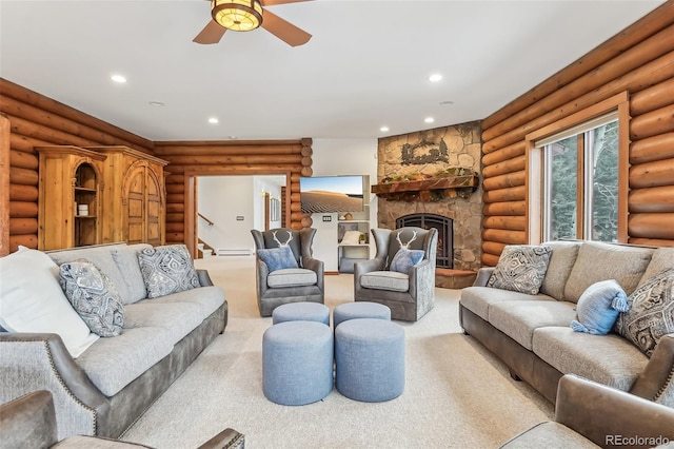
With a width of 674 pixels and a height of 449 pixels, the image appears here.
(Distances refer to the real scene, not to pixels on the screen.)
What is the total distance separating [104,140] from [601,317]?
648 cm

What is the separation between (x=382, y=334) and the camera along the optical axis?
2.18 m

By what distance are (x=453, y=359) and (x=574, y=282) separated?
44.2 inches

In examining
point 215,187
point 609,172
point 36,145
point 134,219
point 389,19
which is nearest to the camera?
point 389,19

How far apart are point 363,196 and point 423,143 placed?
4.78 ft

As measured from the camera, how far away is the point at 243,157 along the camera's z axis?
22.1ft

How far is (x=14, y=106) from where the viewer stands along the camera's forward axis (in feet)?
12.4

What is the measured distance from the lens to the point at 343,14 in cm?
251

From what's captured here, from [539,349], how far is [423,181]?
3.88m

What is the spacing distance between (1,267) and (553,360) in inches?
118

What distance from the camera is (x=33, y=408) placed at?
1.04 m

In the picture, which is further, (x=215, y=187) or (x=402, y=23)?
(x=215, y=187)

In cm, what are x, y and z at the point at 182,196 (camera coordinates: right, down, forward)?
(-311, -56, 679)

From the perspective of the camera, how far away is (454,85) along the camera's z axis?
3891mm

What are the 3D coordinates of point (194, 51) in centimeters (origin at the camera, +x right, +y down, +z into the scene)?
(-130, -158, 307)

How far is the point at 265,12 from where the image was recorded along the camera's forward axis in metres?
2.11

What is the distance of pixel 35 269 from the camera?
1862mm

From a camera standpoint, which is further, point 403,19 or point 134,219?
point 134,219

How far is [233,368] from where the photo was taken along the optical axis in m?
2.60

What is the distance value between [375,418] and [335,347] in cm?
51

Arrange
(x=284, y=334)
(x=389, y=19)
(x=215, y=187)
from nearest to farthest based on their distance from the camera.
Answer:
(x=284, y=334)
(x=389, y=19)
(x=215, y=187)

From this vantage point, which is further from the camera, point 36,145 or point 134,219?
point 134,219

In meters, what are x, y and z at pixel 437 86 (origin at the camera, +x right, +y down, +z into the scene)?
(1.17, -1.60, 3.92)
